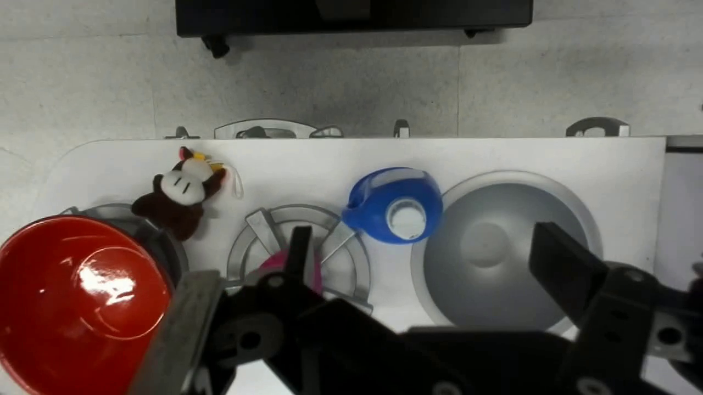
Query: Which lies at the greater depth: the sink at (x=489, y=286) or the blue bottle at (x=385, y=202)? Answer in a sentence.
Result: That's the sink.
Query: Along the viewing direction, how far away is point (x=160, y=296)? Roughly is fine. Tell me briefly.
Result: Depth: 0.36 m.
Query: Which is closer: point (x=642, y=21), point (x=660, y=293)? Answer in a sentence.
Result: Point (x=660, y=293) is closer to the camera.
Query: For my depth test, please say which of point (x=67, y=269) and point (x=327, y=58) is the farther object. Tell me briefly.
Result: Looks like point (x=327, y=58).
Query: Please tell me the depth of point (x=643, y=318) as seen from the camera. Roughly is fine. Tell me briefly.
Result: Roughly 0.09 m from the viewpoint.
Query: What distance is point (x=17, y=145) from the camera at? Roughly is fine. Tell me briefly.
Result: Roughly 0.89 m from the viewpoint.
